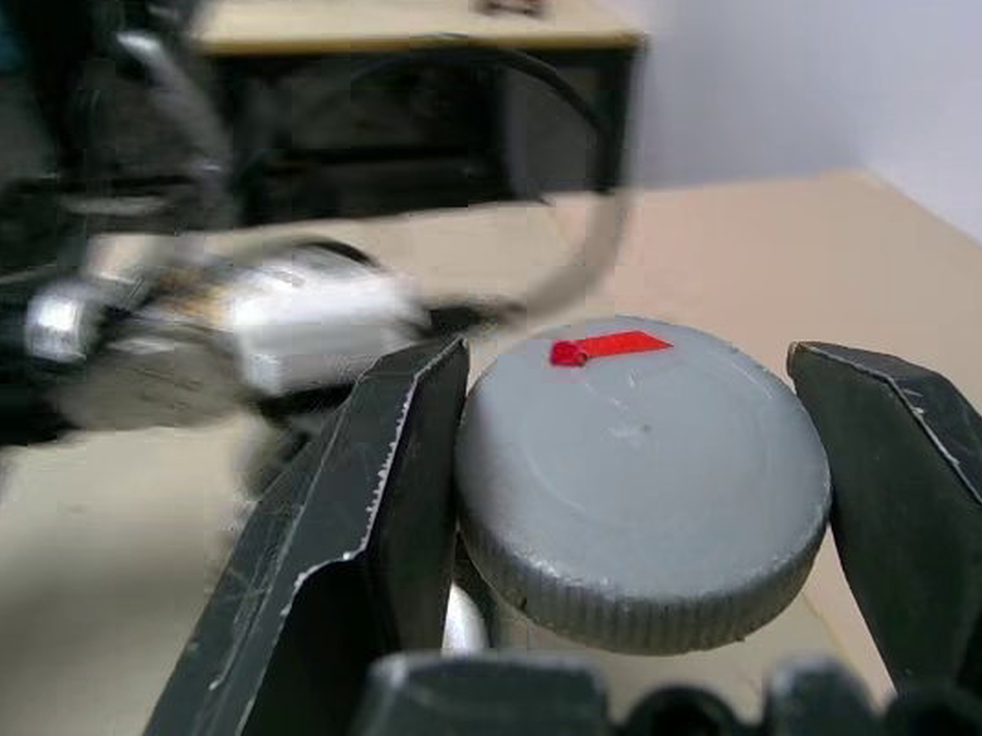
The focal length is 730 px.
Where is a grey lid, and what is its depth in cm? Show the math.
Position in the image: (645, 492)
Endpoints: (457, 485), (828, 485)
Span in pixels = 828 - 457 = 371 px
Physical span ≈ 4.3 cm
Depth = focal length × physical span / span in pixels = 730 × 4.3 / 371 = 8.5 cm
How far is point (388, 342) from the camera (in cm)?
23.4
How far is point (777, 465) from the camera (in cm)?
8.6
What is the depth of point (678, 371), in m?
0.099
